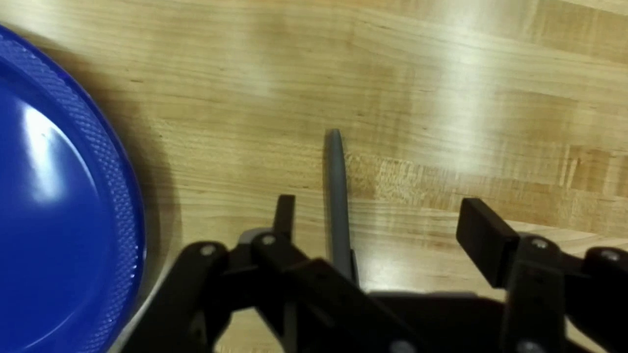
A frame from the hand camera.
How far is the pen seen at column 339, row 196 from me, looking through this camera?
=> Close to 8.2 inches.
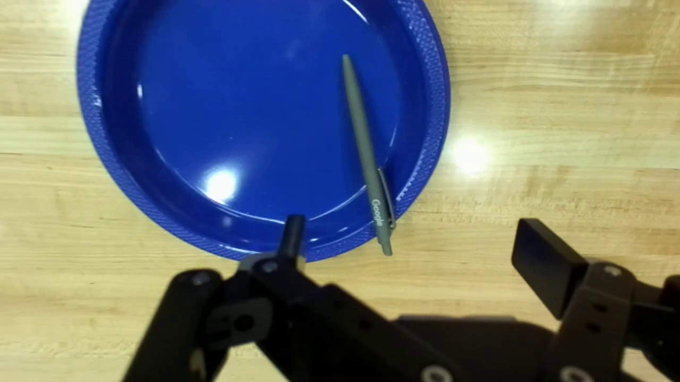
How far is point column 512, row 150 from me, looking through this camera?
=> Close to 11.0 inches.
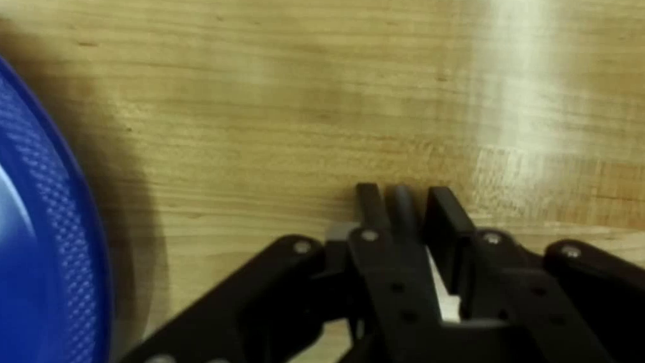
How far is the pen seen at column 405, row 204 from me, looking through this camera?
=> Close to 6.8 inches.
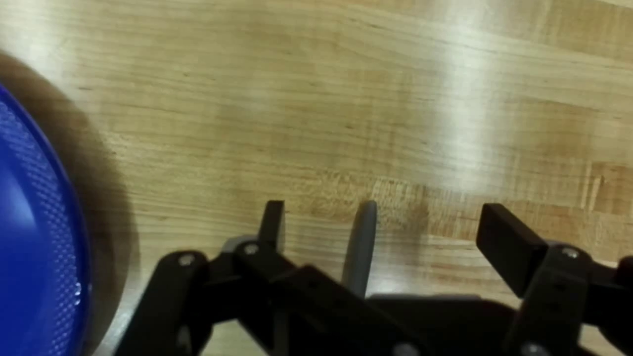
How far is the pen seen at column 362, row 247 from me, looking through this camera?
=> Close to 7.3 inches.
